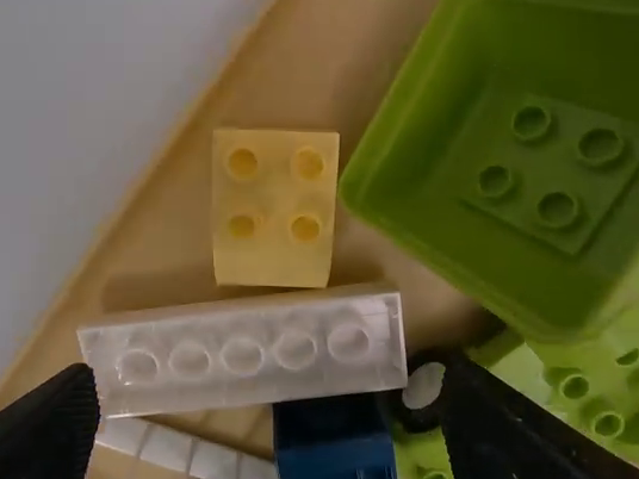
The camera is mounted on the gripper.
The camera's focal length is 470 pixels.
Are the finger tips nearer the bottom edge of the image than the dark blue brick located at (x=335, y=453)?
No.
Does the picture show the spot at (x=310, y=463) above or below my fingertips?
Below.
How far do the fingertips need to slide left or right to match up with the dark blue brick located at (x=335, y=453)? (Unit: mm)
18 mm right.
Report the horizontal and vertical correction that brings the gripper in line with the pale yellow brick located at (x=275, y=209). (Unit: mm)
2 mm right / 17 mm up.
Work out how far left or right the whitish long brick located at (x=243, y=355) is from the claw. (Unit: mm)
8 mm left.
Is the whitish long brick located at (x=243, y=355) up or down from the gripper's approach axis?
Down.
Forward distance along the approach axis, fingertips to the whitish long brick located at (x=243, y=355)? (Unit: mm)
38 mm.
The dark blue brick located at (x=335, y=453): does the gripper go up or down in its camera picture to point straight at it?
Down.
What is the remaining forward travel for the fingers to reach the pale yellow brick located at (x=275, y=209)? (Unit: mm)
49 mm.
